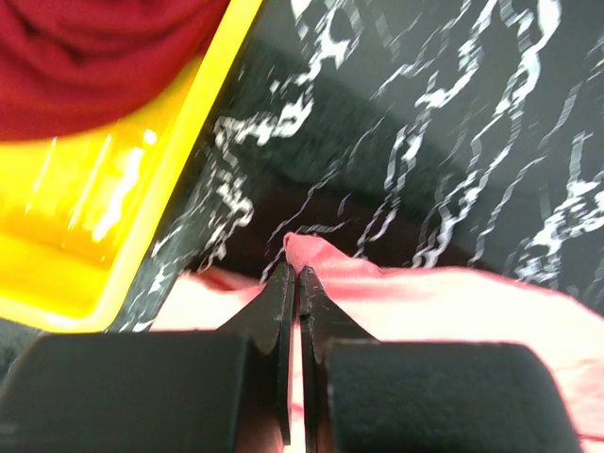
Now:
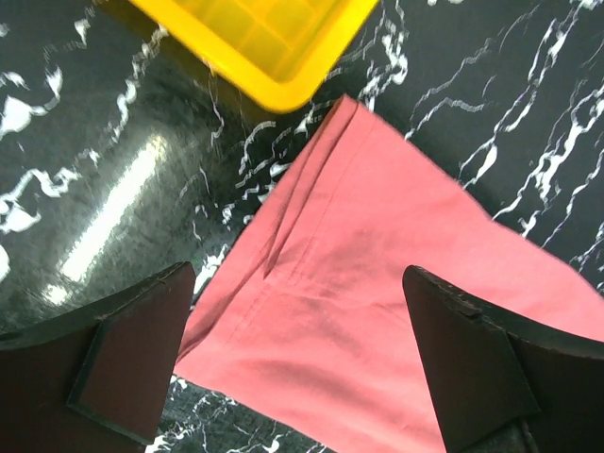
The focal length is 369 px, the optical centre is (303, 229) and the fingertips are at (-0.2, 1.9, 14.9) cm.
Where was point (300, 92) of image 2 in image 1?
[107, 314]
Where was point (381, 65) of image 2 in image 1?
[223, 214]
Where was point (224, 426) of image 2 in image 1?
out of view
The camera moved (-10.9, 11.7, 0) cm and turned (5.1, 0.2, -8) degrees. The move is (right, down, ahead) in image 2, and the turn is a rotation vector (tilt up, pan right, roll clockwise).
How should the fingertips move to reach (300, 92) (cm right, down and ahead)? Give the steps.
In image 1: (107, 314)
Lens distortion: small
With the camera's turn undone = (107, 314) rotated by (-5.1, -0.2, 8) degrees = (89, 320)
Shift in y = 320 - 92 = 228 px
Pixels from centre = 320 - 229 = 91 px
Depth = (focal length × move down - pixels from centre × move ahead) / shift = (369 × 11.7 - 91 × 0) / 228 = (4317.3 - 0) / 228 = 4317.3 / 228 = 18.9 cm
Right of the camera = (x - centre x) × depth / focal length = (300 - 303) × 18.9 / 369 = -0.2 cm
Down from the camera = (y - centre y) × depth / focal length = (92 - 229) × 18.9 / 369 = -7.0 cm
Offset = (right, down, depth) - fingertips = (-0.2, -7.0, 18.9) - (-0.2, 1.9, 14.9) = (0.0, -8.9, 4.0) cm
Would closing now pinch that exact spot? no
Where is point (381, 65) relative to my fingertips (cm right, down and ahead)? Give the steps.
In image 1: (223, 214)
Lens distortion: small
With the camera's turn undone = (223, 214) rotated by (-5.1, -0.2, 8) degrees = (222, 236)
Shift in y = 236 - 65 = 171 px
Pixels from centre = 236 - 229 = 7 px
Depth = (focal length × move down - pixels from centre × move ahead) / shift = (369 × 11.7 - 7 × 0) / 171 = (4317.3 - 0) / 171 = 4317.3 / 171 = 25.2 cm
Right of the camera ≈ 5.4 cm
Down from the camera ≈ -11.4 cm
Offset = (right, down, depth) - fingertips = (5.4, -11.4, 25.2) - (-0.2, 1.9, 14.9) = (5.6, -13.3, 10.3) cm
Would closing now pinch that exact spot? no
